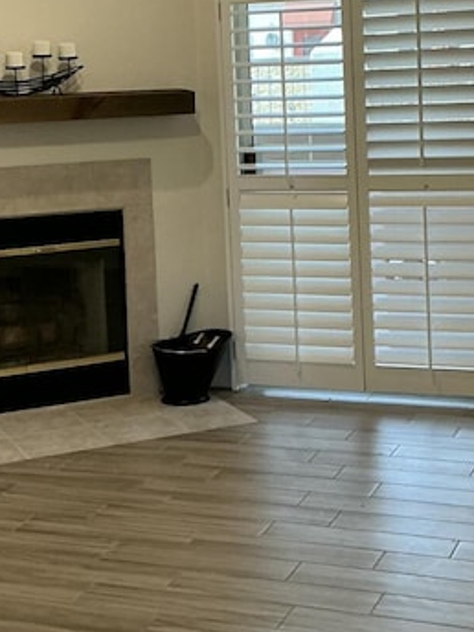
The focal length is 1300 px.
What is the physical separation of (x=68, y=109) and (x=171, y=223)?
745mm

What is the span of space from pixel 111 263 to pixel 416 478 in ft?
5.76

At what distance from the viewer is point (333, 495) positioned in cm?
436

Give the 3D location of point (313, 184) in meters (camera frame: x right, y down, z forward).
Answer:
(0.32, -0.55, 5.38)

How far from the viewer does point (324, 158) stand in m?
5.33

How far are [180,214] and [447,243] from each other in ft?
3.84

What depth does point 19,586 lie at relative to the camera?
12.3 feet

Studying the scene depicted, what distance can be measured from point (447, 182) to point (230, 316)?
1.15 m

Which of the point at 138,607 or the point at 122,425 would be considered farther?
the point at 122,425

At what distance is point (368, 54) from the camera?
204 inches

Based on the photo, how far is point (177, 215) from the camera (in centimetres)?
561

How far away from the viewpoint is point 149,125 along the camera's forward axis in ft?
18.0

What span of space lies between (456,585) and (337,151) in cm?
219

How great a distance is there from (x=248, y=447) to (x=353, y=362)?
740 mm

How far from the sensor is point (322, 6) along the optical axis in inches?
206

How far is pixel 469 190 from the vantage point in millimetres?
5138

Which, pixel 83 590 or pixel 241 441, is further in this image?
pixel 241 441

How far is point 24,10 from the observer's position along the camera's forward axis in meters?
5.22

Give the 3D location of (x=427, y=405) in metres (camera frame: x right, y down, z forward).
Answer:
(0.77, 0.36, 5.35)

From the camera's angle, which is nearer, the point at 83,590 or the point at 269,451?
the point at 83,590

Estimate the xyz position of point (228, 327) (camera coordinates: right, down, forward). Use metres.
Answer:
(-0.04, 0.05, 5.72)
